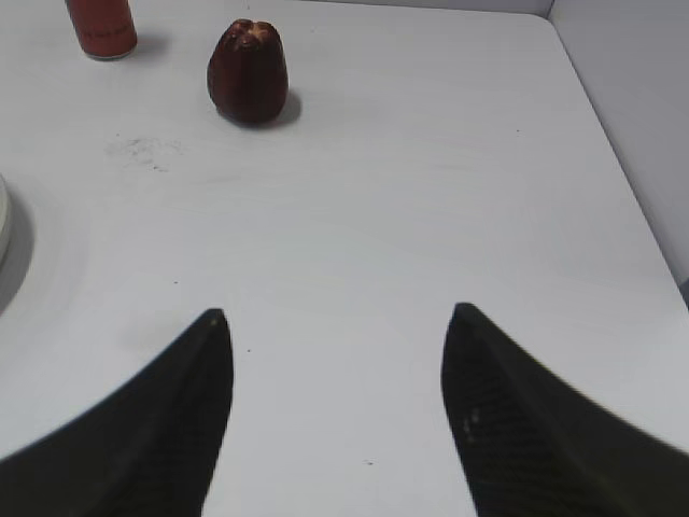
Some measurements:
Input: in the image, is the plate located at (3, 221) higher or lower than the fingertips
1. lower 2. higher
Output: 2
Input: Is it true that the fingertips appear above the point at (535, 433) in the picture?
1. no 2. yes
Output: 2
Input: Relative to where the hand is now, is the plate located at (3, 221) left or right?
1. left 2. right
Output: 1
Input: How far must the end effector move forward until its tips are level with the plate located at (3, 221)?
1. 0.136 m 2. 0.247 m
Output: 2
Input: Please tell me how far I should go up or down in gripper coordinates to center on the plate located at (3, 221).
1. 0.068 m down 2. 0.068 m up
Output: 1
